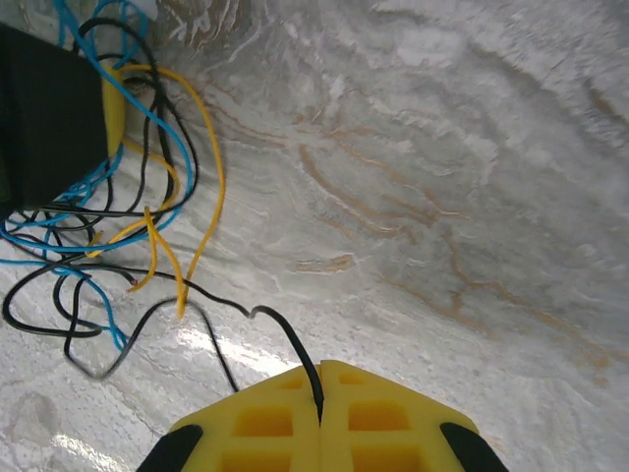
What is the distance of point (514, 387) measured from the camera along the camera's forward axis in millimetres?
141

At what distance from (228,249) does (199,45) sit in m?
0.091

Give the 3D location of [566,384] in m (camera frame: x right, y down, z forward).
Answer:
(0.090, 0.053, 0.136)

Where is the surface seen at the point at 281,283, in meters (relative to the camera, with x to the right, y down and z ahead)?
(-0.015, 0.020, 0.163)

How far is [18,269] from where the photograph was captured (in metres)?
0.201

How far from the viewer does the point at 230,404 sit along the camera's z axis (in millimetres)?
71

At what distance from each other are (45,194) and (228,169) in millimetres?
67

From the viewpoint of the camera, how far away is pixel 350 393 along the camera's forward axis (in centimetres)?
7.4

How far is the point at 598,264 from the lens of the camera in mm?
132

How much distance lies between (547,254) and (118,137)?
17.2 centimetres

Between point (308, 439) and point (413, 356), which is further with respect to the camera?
point (413, 356)

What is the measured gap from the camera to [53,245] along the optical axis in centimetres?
19.4

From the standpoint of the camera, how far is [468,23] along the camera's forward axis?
0.140m

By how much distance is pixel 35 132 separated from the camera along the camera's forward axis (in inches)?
4.73

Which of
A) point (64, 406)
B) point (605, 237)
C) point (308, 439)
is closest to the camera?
point (308, 439)

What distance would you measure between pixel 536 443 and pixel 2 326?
10.25 inches

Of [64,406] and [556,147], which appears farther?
[64,406]
